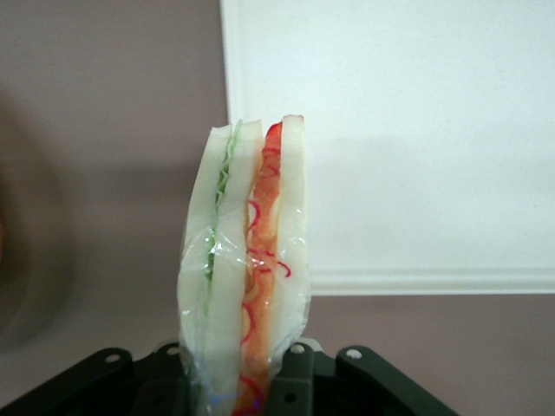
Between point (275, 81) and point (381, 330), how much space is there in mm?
242

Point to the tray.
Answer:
[407,147]

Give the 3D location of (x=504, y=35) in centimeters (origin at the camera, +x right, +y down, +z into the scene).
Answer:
(16.1, -12.7, 24.0)

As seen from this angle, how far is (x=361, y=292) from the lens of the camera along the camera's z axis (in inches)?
12.01

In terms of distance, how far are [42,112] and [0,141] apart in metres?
0.05

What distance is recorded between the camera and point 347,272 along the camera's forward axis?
11.78 inches

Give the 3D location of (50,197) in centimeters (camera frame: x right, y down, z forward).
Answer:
(-20.0, -1.3, 29.2)

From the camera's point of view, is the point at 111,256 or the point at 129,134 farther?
the point at 111,256

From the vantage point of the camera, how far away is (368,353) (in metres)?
0.11

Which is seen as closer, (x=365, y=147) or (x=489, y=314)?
(x=365, y=147)

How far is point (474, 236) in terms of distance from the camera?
0.28 meters

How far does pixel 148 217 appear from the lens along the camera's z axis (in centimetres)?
29.4

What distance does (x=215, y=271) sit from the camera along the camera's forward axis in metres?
0.11

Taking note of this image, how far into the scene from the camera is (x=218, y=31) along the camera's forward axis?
0.25 m

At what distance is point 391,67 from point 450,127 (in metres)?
0.07

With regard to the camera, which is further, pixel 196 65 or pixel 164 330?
pixel 164 330

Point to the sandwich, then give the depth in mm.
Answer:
[247,269], 110 mm

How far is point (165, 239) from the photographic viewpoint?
299mm

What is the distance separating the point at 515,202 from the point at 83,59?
0.36m
